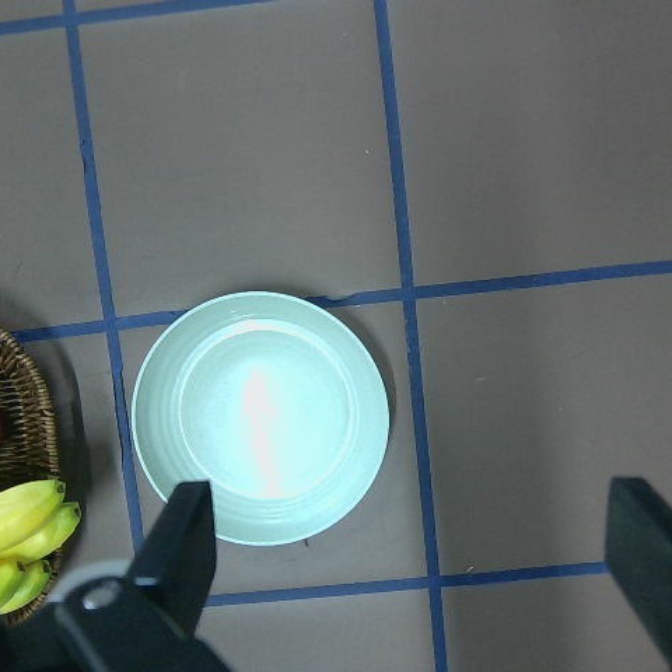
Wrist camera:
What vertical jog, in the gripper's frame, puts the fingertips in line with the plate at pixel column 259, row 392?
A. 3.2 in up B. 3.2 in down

B

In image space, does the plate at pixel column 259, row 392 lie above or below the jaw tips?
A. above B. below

A

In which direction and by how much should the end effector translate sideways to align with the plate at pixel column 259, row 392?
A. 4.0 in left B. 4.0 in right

A

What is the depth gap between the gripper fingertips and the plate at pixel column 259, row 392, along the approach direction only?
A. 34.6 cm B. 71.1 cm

A

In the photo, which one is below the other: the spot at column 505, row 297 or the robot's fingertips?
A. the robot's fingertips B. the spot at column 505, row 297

A

